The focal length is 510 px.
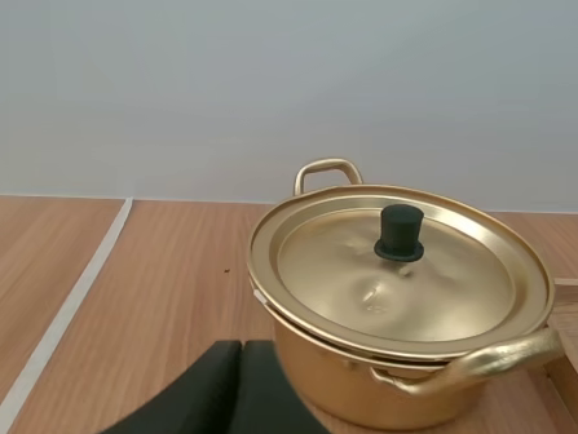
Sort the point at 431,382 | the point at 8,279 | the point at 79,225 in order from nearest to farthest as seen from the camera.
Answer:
the point at 431,382 < the point at 8,279 < the point at 79,225

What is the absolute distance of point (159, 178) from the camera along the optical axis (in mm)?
489

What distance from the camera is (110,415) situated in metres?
0.272

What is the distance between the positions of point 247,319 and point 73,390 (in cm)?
11.7

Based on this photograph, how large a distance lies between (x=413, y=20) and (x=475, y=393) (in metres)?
0.295

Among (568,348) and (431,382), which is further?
(568,348)

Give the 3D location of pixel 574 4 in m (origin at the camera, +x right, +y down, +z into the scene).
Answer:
(0.230, -0.172, 0.404)

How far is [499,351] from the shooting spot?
195 millimetres

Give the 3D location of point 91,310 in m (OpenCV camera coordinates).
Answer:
(-0.138, 0.066, 0.351)

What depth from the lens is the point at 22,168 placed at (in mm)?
486

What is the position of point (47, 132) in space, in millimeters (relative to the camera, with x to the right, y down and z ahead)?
(-222, -78, 468)

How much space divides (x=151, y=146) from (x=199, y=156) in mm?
45

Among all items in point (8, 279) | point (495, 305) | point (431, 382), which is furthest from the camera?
point (8, 279)

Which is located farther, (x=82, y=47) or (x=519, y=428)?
(x=82, y=47)

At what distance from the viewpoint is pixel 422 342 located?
222mm

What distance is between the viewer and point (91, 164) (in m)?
0.483

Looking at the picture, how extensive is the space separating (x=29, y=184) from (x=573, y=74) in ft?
1.679

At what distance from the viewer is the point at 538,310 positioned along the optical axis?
248 mm

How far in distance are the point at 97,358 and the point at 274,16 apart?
0.292 meters

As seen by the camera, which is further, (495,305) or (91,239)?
(91,239)

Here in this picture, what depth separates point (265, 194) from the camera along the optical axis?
0.495 meters

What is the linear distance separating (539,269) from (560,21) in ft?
0.799

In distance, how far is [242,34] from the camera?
0.421 metres
